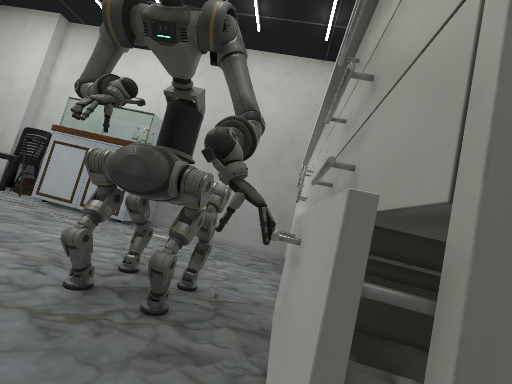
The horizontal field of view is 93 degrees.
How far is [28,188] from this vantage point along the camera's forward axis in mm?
2972

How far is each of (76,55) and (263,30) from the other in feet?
9.300

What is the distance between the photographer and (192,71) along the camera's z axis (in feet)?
3.111

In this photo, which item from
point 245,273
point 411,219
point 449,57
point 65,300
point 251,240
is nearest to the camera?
point 449,57

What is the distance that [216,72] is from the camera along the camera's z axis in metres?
3.298

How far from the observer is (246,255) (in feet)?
8.284

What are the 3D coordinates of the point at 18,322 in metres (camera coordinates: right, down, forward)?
(-0.616, 0.338, 0.626)

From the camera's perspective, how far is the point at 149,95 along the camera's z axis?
336.2 cm

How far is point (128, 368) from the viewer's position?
0.561 metres

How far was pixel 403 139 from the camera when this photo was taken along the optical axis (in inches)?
8.28

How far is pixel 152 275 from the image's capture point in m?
0.823

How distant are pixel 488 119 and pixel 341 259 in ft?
0.327

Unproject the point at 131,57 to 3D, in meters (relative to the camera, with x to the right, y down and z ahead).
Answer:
(-1.791, -1.935, 3.474)

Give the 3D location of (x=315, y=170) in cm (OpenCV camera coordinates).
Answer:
(25.2, -9.1, 102.3)

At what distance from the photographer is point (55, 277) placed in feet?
3.068

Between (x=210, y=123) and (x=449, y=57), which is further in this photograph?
(x=210, y=123)

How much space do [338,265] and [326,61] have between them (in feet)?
11.774

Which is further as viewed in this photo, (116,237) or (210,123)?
(210,123)

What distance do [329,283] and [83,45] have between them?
4.867 m

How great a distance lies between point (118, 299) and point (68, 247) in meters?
0.258

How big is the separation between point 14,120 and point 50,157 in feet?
4.394

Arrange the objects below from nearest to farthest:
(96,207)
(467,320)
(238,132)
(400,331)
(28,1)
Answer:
(467,320) < (238,132) < (400,331) < (96,207) < (28,1)

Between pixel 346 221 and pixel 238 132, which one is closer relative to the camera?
pixel 346 221
